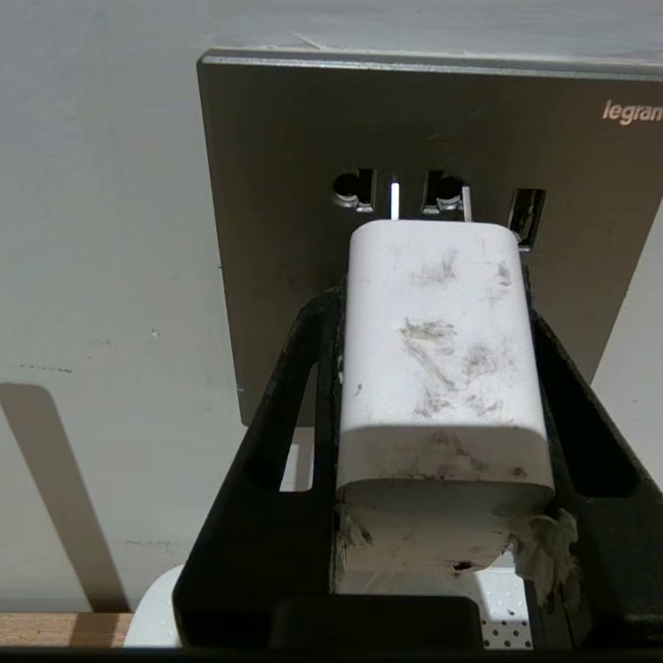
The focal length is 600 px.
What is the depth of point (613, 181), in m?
0.12
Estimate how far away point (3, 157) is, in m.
0.12
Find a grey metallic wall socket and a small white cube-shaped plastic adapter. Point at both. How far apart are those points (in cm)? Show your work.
Grey metallic wall socket: at (555, 132), depth ≈ 11.1 cm
Small white cube-shaped plastic adapter: at (445, 475), depth ≈ 8.3 cm
Difference across the image ≈ 6.2 cm
Depth difference = 11.1 - 8.3 = 2.8 cm
Straight-line distance = √(difference across the image² + depth difference²) = √(6.2² + 2.8²) = 6.8 cm
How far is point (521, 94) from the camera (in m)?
0.11
